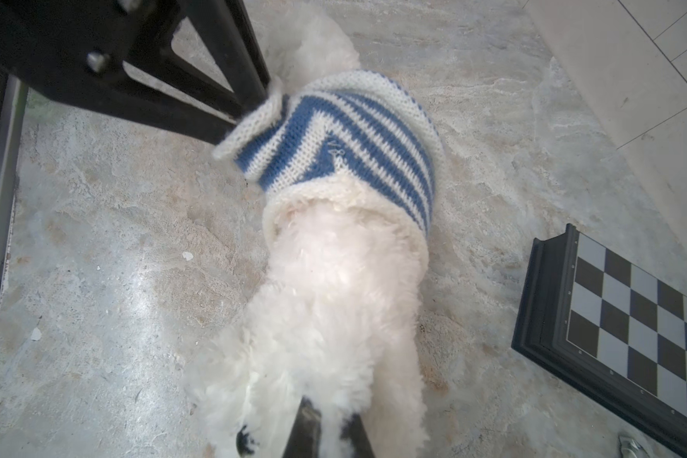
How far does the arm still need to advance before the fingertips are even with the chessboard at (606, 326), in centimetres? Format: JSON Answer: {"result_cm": 11.0}
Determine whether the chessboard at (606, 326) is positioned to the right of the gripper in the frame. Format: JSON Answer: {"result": true}
